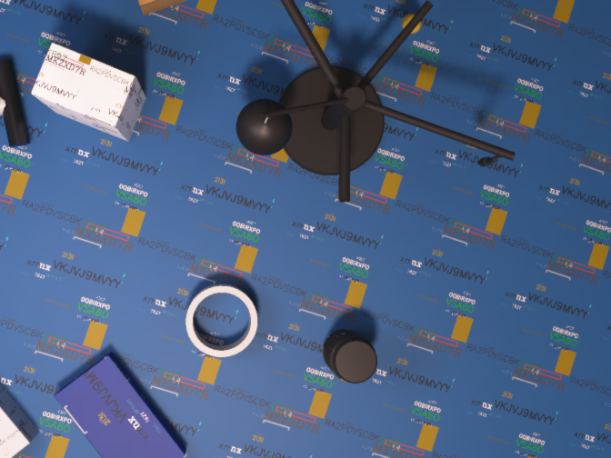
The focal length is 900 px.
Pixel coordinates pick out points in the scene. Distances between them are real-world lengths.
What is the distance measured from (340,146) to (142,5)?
0.328 metres

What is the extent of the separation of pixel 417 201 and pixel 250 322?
0.286 m

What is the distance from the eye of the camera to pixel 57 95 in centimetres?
103.2

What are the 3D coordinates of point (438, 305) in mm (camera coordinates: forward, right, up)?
(1254, 186, -107)

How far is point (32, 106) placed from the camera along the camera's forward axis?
1.197 meters

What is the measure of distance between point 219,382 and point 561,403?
48.4 centimetres

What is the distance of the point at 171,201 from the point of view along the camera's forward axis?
1.216 m

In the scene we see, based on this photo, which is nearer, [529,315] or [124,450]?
[124,450]

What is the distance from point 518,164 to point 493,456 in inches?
16.24

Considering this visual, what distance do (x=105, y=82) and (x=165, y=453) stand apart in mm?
484

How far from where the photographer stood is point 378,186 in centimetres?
124.5

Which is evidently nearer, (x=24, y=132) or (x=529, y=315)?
(x=24, y=132)

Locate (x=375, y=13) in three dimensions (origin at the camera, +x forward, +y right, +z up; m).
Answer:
(1.246, 0.098, 0.299)

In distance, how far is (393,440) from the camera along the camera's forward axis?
4.089 feet

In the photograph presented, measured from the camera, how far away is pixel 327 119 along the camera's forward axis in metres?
1.163

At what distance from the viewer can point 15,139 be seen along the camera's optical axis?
1.169 meters

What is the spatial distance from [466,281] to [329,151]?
0.266 meters

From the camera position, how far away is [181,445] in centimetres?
119.7

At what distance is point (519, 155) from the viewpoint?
1266 mm

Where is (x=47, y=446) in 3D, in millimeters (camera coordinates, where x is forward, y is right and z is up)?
(1198, -341, -288)
